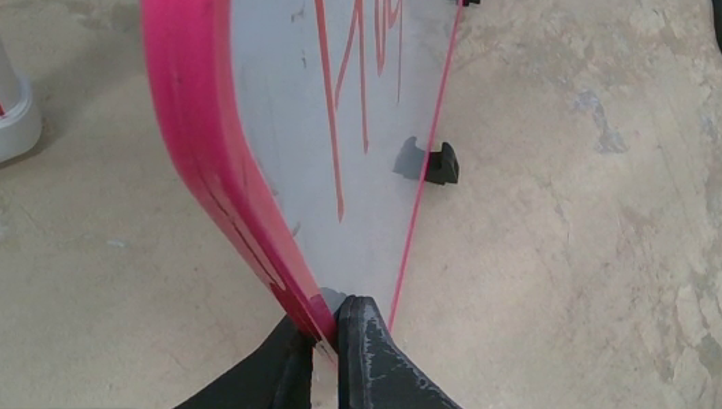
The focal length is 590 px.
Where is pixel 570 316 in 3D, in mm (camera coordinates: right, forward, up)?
(138, 383, -74)

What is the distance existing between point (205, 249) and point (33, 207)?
0.087m

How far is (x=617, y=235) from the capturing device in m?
0.418

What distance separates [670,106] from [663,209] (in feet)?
0.321

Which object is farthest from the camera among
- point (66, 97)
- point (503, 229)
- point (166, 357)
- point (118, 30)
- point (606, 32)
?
point (606, 32)

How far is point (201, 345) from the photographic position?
0.986 feet

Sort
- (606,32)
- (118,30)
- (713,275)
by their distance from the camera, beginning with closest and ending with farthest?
(118,30) < (713,275) < (606,32)

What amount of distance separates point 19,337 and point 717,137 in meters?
0.521

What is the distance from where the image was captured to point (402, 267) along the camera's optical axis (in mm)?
347

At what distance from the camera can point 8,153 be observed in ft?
0.931

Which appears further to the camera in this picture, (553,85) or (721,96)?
(721,96)

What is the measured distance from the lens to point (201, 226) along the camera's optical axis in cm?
32.0

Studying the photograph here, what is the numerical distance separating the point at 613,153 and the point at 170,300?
0.333 metres

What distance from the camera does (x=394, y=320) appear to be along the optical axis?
341 mm

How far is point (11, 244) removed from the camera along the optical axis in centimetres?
28.6

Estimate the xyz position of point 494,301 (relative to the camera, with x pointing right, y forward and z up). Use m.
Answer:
(0.084, 0.367, -0.061)

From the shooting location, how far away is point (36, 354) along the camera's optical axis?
0.901 ft

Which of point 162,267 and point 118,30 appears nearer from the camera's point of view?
point 162,267

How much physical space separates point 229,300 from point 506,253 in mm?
180

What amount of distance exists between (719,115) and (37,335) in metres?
0.530

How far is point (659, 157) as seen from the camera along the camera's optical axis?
1.500 feet

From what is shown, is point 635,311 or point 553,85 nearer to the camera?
point 635,311

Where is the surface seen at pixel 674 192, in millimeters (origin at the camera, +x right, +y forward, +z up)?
(244, 451, 9)
